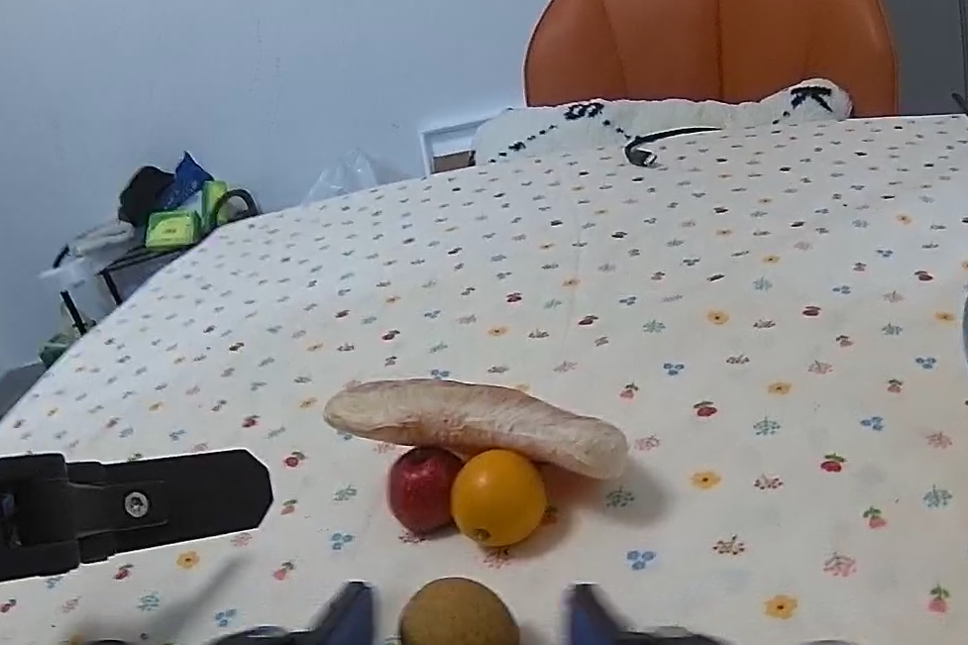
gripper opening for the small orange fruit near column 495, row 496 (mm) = 25
